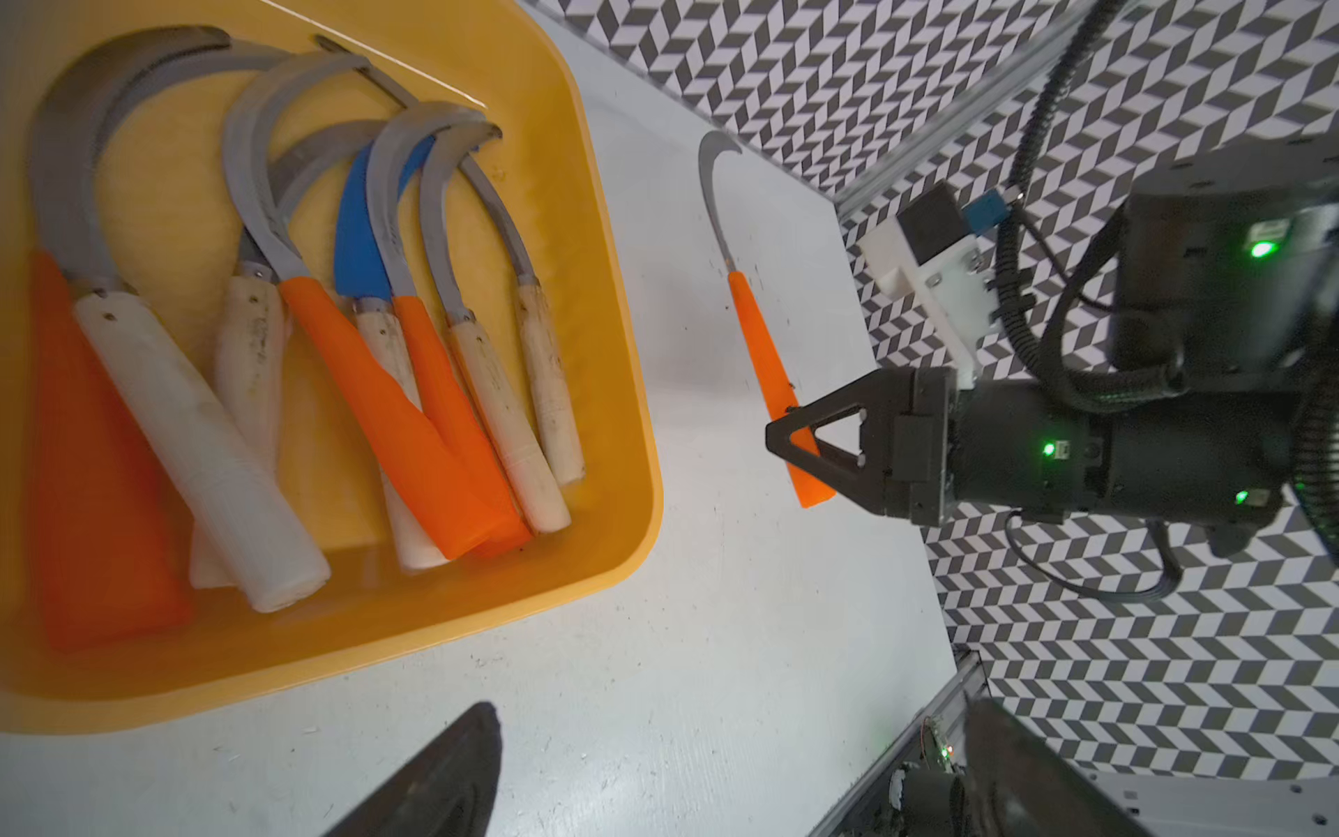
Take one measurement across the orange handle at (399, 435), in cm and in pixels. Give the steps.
Actual size ≈ 14.7 cm
Edge pixels: (290, 279), (476, 545)
Size in pixels = √((476 - 290)² + (545 - 279)²) = 325 px
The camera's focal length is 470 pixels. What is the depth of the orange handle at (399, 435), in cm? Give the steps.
Distance = focal length × actual size / size in pixels = 470 × 14.7 / 325 = 21.3 cm
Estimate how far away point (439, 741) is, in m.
0.08
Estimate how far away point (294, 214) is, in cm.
24.7
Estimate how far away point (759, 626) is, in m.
0.41
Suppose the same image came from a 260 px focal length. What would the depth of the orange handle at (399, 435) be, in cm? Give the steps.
Distance = focal length × actual size / size in pixels = 260 × 14.7 / 325 = 11.8 cm
